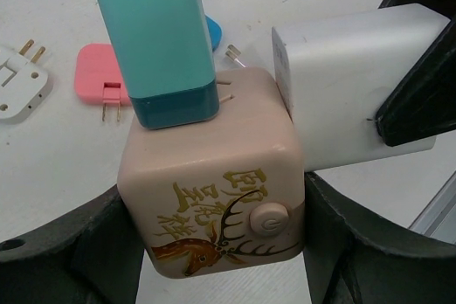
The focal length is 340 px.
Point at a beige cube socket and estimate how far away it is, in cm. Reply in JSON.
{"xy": [211, 190], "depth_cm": 10.0}
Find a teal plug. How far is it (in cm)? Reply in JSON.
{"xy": [149, 1], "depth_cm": 8.9}
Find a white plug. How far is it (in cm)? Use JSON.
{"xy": [4, 84], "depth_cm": 28.2}
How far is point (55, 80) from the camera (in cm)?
30.8
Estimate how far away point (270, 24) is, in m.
0.385
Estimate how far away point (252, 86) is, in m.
0.125
